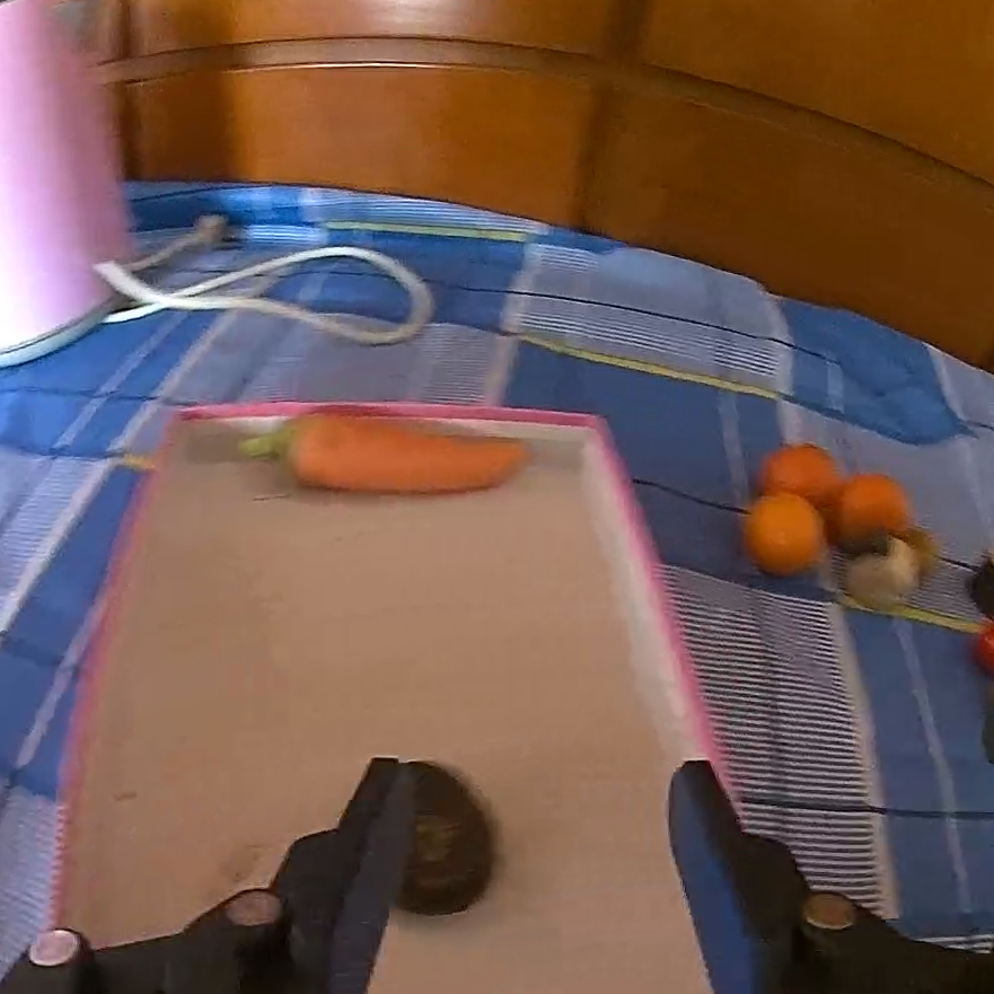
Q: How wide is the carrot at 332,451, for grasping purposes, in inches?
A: 1.2 inches
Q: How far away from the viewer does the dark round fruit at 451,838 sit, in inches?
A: 7.0 inches
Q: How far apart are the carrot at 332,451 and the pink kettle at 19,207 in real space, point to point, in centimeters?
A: 27.4 centimeters
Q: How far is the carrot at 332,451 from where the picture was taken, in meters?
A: 0.266 meters
